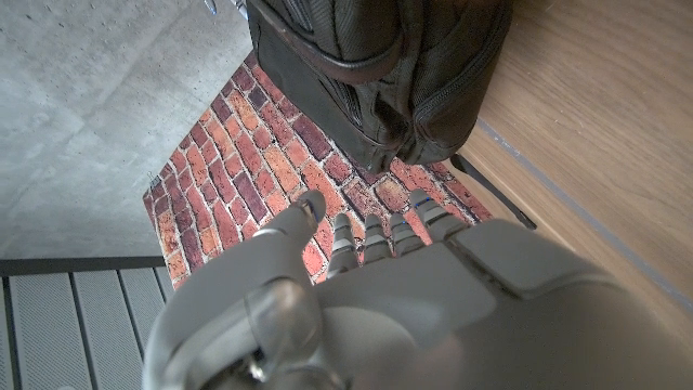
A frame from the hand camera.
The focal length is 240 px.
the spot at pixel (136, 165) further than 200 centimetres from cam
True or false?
false
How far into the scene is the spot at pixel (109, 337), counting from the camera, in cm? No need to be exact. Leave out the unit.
115
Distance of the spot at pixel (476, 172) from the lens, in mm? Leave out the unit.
463
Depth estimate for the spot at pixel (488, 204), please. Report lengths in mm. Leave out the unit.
528
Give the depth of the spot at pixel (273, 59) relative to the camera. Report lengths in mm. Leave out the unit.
373
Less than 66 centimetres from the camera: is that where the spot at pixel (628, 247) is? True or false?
true
